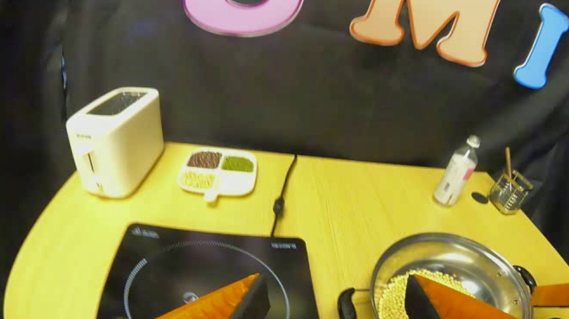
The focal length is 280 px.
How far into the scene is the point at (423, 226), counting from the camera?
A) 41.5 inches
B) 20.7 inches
B)
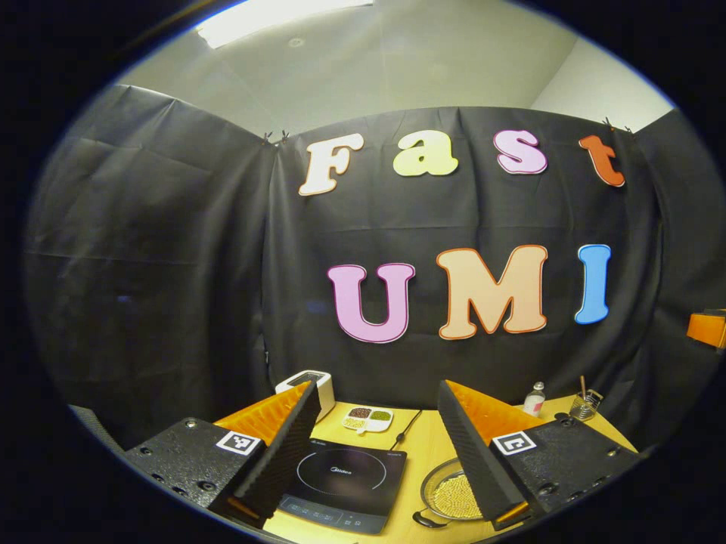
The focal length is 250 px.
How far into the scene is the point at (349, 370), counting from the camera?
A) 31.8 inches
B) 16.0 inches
A)
